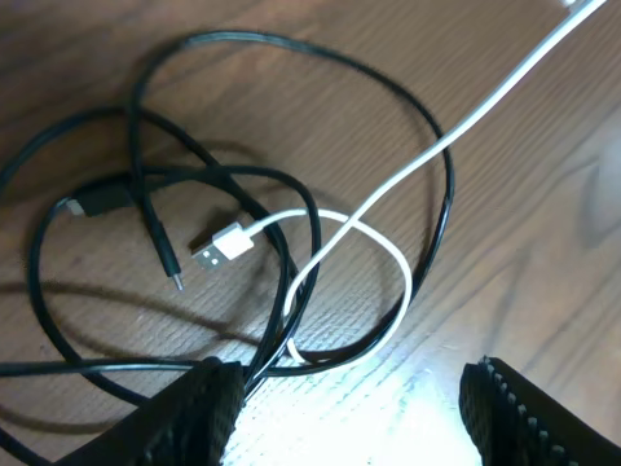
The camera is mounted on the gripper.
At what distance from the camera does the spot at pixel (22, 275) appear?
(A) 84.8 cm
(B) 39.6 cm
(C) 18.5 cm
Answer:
(C)
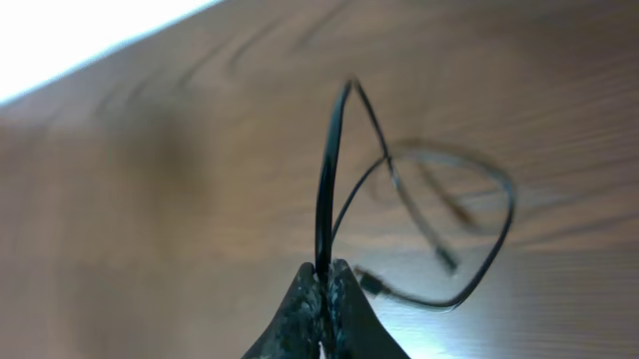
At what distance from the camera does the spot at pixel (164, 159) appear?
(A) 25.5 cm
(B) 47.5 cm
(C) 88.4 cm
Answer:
(B)
